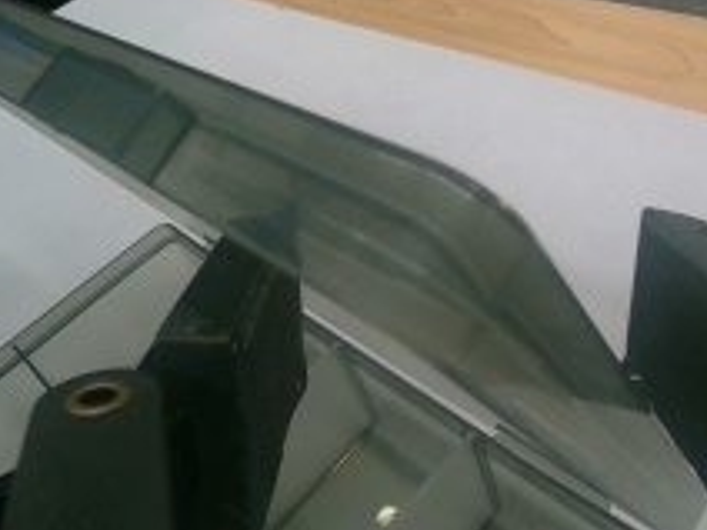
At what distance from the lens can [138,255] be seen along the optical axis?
0.864 ft

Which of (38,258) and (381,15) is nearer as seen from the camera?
(38,258)

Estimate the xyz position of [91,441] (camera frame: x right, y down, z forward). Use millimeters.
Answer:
(-22, 15, 63)

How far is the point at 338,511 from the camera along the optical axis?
0.707 feet

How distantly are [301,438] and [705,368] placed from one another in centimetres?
14.6

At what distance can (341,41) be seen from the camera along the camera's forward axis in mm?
409

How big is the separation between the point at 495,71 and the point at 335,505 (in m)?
0.223

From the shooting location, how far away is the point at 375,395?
214mm

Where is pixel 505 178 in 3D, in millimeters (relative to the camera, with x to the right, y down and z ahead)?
(63, -36, 293)

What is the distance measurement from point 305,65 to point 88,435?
36.2cm

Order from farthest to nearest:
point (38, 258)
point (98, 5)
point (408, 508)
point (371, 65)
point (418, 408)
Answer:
1. point (98, 5)
2. point (371, 65)
3. point (38, 258)
4. point (418, 408)
5. point (408, 508)

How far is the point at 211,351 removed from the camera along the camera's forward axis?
0.236 feet

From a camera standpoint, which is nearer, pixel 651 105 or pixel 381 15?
pixel 651 105

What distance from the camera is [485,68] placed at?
351 millimetres

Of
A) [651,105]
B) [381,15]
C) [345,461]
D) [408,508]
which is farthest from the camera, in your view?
[381,15]

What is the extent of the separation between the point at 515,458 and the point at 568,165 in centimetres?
15.2

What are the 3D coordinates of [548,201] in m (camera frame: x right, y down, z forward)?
(0.076, -0.025, 0.278)

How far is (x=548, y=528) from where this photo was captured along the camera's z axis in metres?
0.186

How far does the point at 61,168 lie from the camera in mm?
395

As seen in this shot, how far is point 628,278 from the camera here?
9.56 inches

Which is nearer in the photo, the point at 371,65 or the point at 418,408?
the point at 418,408

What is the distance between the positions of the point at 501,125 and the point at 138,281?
0.167 m
